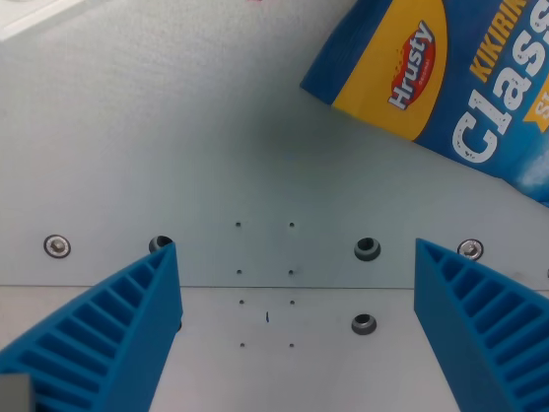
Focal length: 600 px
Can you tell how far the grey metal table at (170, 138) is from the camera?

0.378 metres

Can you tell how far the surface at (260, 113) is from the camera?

0.372 metres

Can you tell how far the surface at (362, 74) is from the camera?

0.330 metres

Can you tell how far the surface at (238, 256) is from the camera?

0.409 metres

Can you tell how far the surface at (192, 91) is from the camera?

0.367 metres

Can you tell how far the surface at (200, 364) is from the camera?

0.442 metres

